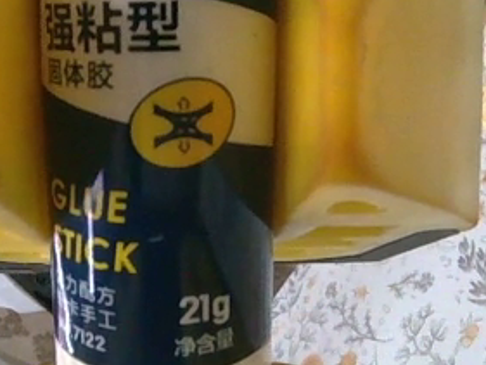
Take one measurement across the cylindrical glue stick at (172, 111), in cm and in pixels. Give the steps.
Physical size ≈ 2.2 cm
Opposite edges: (45, 111), (272, 111)
Size in pixels = 272 − 45 = 227 px
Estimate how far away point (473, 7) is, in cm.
6.7
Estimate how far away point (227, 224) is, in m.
0.065
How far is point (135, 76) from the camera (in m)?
0.061
